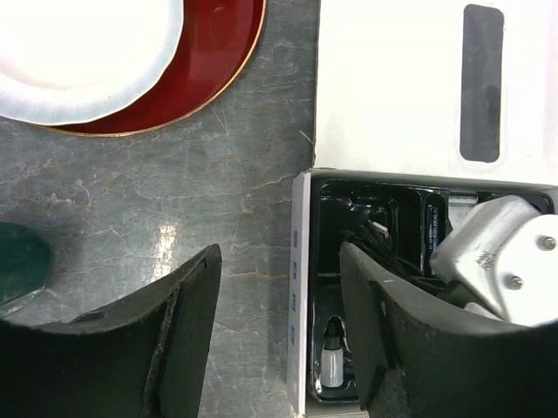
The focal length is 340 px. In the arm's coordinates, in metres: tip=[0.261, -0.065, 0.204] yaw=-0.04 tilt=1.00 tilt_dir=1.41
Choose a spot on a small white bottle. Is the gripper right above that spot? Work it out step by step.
Small white bottle: at (332, 353)
Going straight down, the gripper lands at: (247, 250)
Error right in the image: about 0.071 m
Error up in the image: about -0.090 m
Image right, in the arm's axes = (cos(yaw), sin(yaw)) = (cos(-0.04), sin(-0.04)) = (0.999, -0.040)
Image up, in the arm's axes = (-sin(yaw), cos(yaw)) = (0.040, 0.999)
Move = error right * image right + error up * image up = 0.071 * (0.999, -0.040) + (-0.090) * (0.040, 0.999) = (0.067, -0.093) m
Goal = tip + move = (0.261, -0.065) + (0.067, -0.093) = (0.328, -0.158) m
Length of the move = sqrt(0.067^2 + (-0.093)^2) = 0.115 m
Lined up (within 0.02 m)? 0.115 >= 0.02, so no
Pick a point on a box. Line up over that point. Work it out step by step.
Box: at (394, 121)
Going straight down, the gripper lands at: (247, 250)
Error right in the image: about 0.127 m
Error up in the image: about 0.115 m
Image right, in the arm's axes = (cos(yaw), sin(yaw)) = (cos(-0.04), sin(-0.04)) = (0.999, -0.040)
Image up, in the arm's axes = (-sin(yaw), cos(yaw)) = (0.040, 0.999)
Move = error right * image right + error up * image up = 0.127 * (0.999, -0.040) + 0.115 * (0.040, 0.999) = (0.131, 0.110) m
Goal = tip + move = (0.261, -0.065) + (0.131, 0.110) = (0.392, 0.045) m
Length of the move = sqrt(0.131^2 + 0.110^2) = 0.171 m
Lined up before the move (within 0.02 m)? 0.171 >= 0.02, so no
